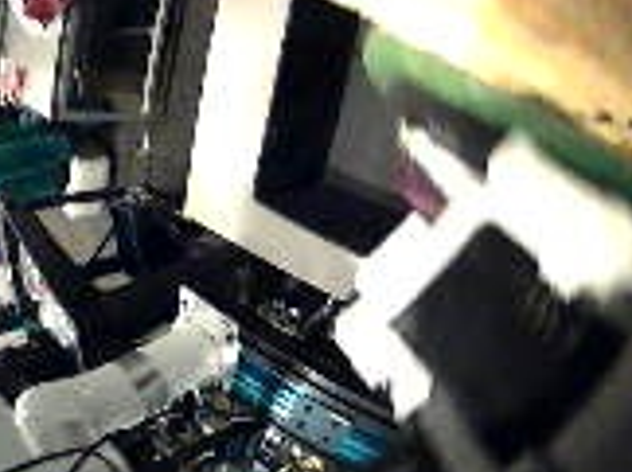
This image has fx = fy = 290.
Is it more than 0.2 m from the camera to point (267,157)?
Yes
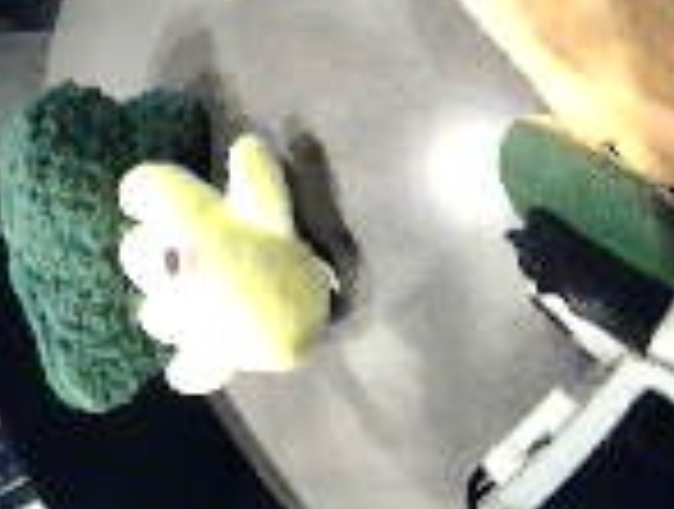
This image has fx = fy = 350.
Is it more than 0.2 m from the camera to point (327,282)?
No
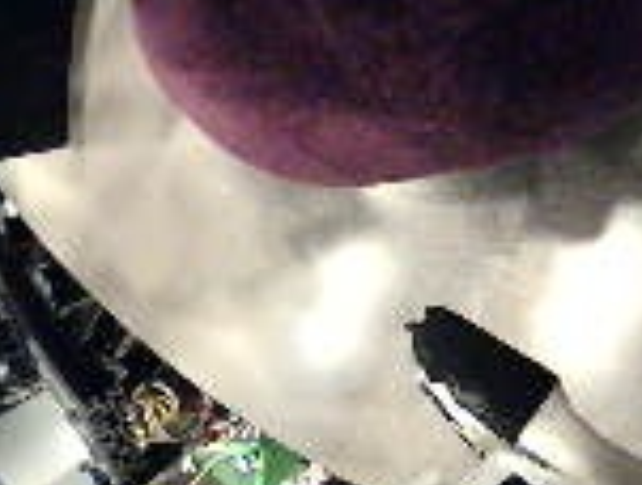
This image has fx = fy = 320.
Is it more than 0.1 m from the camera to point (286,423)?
Yes
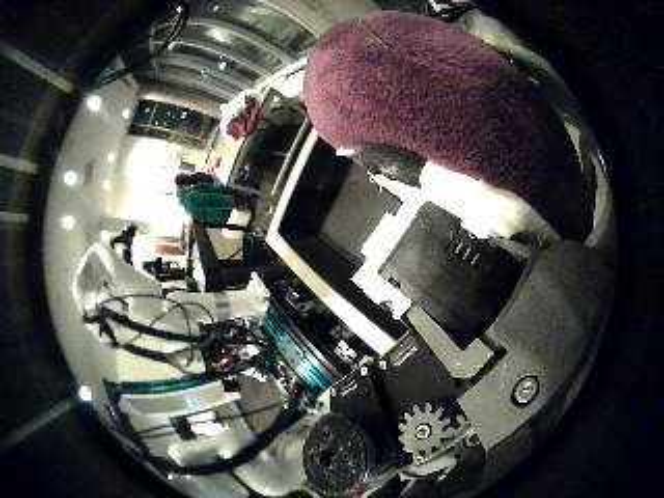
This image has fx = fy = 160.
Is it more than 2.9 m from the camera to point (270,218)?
No
